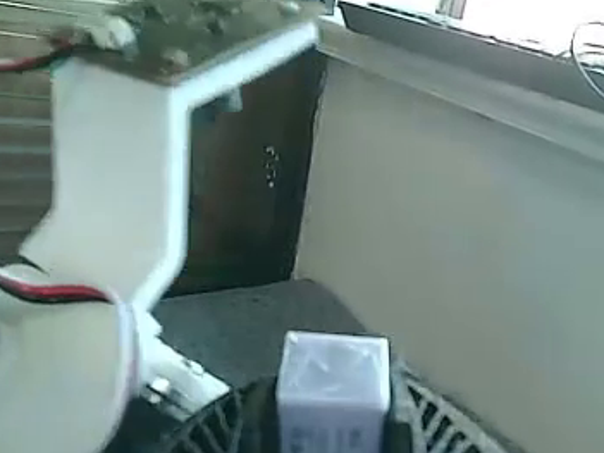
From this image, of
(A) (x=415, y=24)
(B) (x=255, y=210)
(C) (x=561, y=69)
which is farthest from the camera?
(B) (x=255, y=210)

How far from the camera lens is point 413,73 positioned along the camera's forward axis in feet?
2.052

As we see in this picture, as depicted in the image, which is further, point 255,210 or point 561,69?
point 255,210

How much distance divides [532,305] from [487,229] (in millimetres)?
72

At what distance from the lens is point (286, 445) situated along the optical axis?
0.122m

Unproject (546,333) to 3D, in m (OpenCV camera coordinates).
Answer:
(0.187, 0.082, 0.578)

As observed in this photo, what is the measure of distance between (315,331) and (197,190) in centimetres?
18.5

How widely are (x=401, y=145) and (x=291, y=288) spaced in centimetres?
21.2

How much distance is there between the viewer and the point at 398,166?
703 mm

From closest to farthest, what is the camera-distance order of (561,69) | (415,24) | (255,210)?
(561,69)
(415,24)
(255,210)

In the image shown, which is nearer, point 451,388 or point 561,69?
point 561,69

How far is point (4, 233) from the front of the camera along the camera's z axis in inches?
27.74

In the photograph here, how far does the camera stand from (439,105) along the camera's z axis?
64.9 centimetres

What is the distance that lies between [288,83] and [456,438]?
69.8 centimetres

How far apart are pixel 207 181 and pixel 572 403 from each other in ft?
1.345

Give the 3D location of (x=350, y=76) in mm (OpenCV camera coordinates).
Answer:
(47, -144, 750)

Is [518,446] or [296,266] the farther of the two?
[296,266]

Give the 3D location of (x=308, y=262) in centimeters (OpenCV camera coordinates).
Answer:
(0.7, 3.9, 83.7)

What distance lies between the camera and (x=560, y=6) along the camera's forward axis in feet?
2.625

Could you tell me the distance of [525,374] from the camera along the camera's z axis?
1.960ft

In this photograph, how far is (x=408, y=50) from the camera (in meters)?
0.622

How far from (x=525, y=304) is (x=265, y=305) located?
10.95 inches

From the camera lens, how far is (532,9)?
32.17 inches
